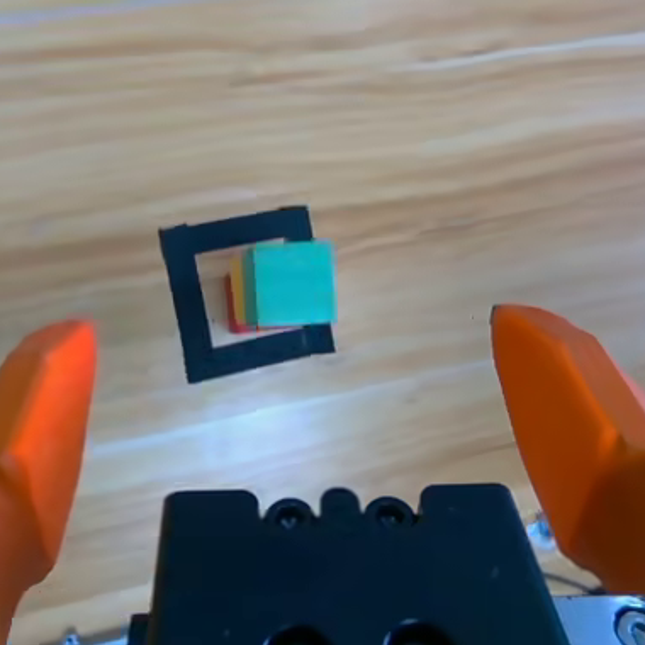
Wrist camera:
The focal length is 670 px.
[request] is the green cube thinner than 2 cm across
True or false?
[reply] false
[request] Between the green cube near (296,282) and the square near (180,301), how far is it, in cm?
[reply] It comes to 10.9 cm.
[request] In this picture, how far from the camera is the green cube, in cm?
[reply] Its depth is about 35.7 cm.
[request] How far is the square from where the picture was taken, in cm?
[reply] Approximately 43.9 cm.
